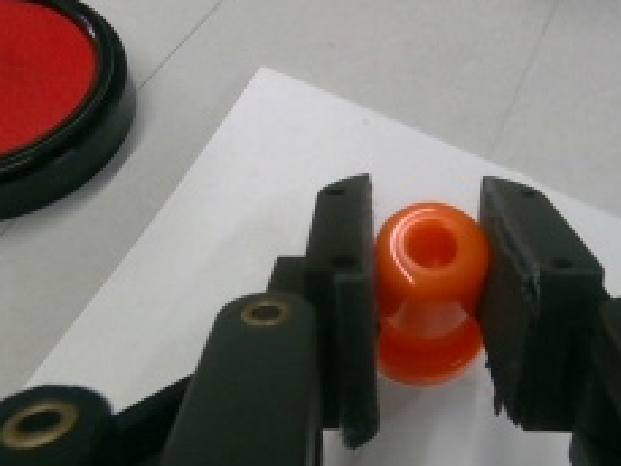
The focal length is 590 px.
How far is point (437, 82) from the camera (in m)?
0.169
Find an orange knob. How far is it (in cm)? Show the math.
Location: (429, 250)
Edge pixels: (431, 204), (431, 383)
Apparent size = 383 − 204 = 179 px
Physical size ≈ 3.1 cm
Depth = focal length × physical size / apparent size = 590 × 3.1 / 179 = 10.2 cm
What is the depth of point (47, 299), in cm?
12.3
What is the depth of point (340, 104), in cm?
16.0
